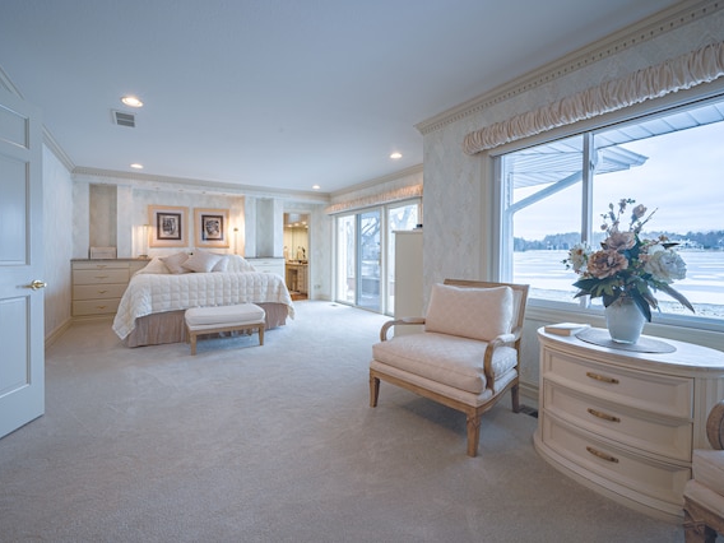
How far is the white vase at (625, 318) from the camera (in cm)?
179.3
